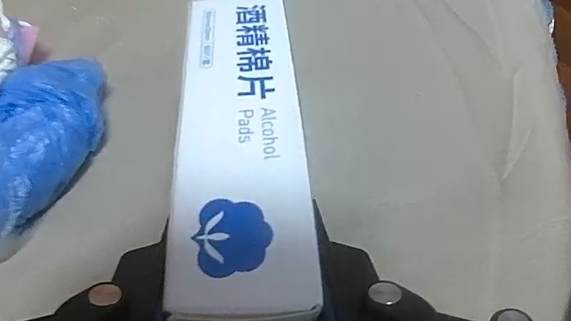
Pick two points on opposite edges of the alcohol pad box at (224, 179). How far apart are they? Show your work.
Physical span ≈ 3.1 cm
Opposite edges: (171, 184), (309, 173)
Span in pixels = sqrt((309 - 171)^2 + (184 - 173)^2) = 138 px
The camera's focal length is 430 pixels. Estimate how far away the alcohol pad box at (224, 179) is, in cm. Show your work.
Depth = focal length * physical span / span in pixels = 430 * 3.1 / 138 = 9.7 cm
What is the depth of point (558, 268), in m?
0.109
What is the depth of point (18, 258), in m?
0.157
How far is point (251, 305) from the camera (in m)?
0.075
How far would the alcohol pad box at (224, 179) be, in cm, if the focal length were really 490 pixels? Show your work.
Depth = focal length * physical span / span in pixels = 490 * 3.1 / 138 = 11.0 cm
